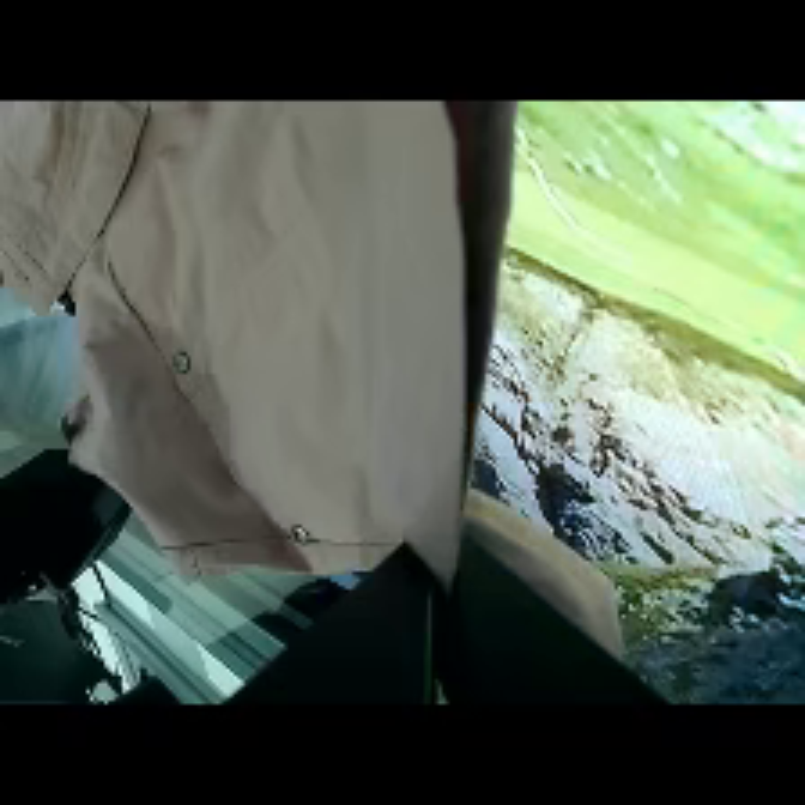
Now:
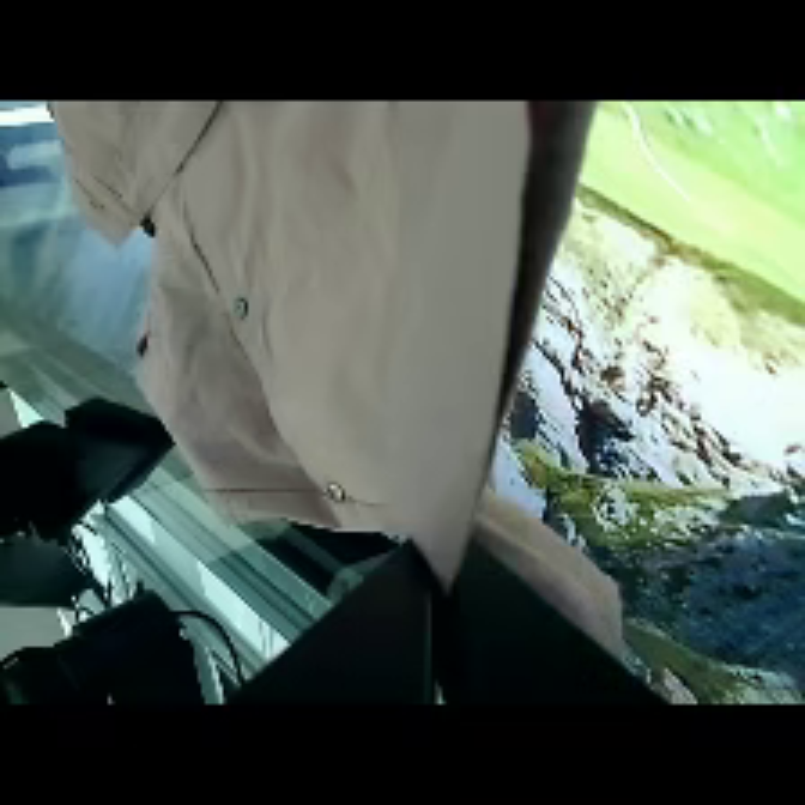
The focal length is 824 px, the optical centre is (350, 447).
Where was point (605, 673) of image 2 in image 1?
on the gripper
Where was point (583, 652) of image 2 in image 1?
on the gripper
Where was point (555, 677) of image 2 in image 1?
on the gripper
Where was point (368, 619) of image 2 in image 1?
on the gripper
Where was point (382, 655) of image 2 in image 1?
on the gripper
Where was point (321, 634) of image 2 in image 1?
on the gripper
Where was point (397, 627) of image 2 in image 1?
on the gripper
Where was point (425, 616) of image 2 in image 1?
on the gripper
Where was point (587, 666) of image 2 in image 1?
on the gripper
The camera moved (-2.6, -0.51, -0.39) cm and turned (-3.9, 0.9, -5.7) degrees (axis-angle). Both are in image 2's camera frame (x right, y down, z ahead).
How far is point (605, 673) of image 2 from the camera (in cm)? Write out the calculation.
Match in image 1: it moves with the camera, so can't triangulate
Depth by eye ≈ 10.5 cm
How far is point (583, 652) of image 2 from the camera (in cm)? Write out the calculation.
Match in image 1: it moves with the camera, so can't triangulate
Depth by eye ≈ 11.0 cm
